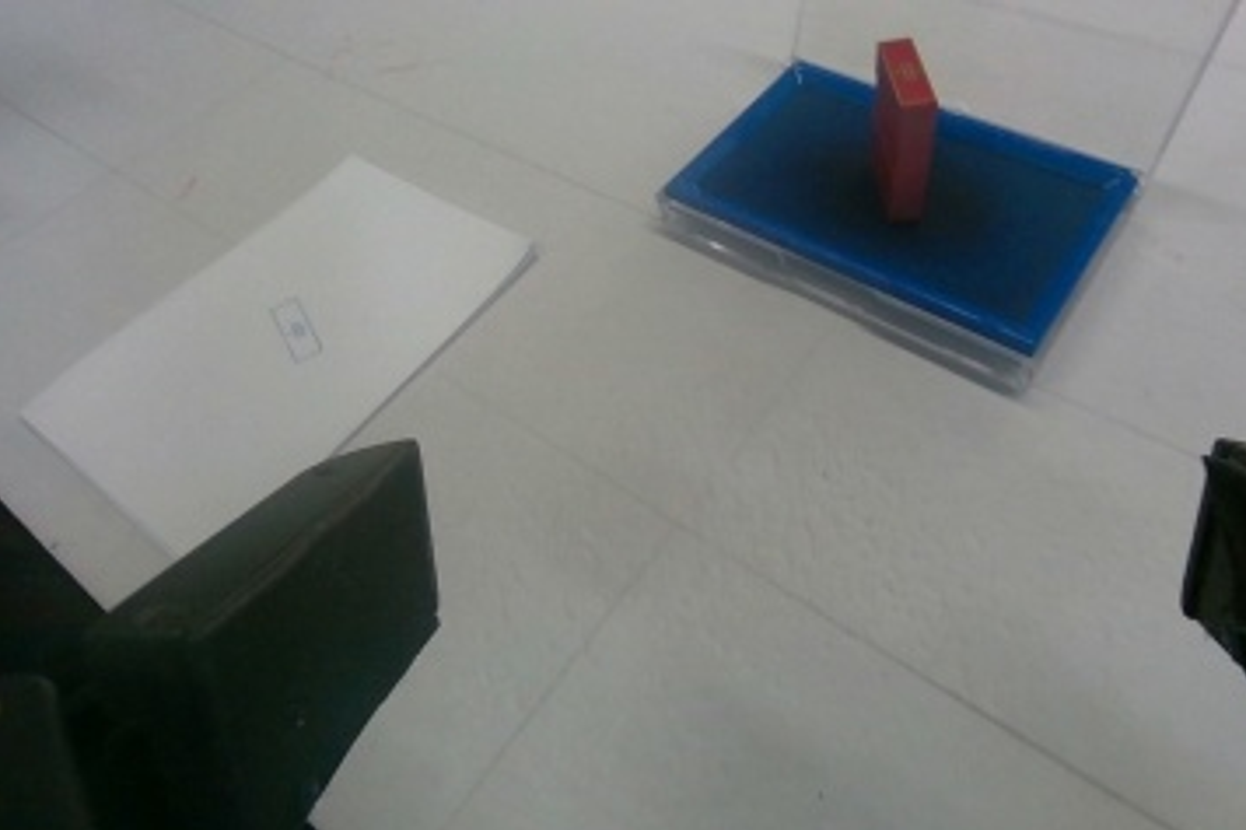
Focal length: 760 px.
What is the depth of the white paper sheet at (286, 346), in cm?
24.3
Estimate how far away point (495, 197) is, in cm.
29.0
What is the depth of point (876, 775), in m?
0.172
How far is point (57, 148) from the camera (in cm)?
33.3
